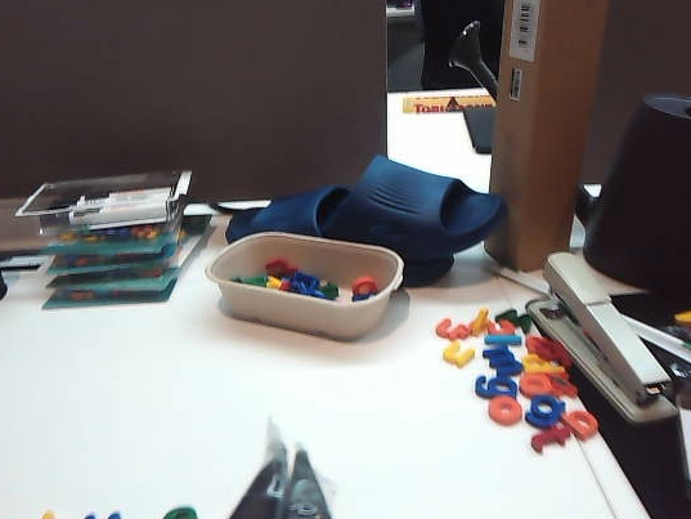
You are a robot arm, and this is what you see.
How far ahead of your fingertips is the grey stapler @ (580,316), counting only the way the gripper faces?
31.6 centimetres.

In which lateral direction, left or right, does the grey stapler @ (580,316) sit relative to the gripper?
Right.

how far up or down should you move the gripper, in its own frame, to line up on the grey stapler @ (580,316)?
Down: 22.6 centimetres.

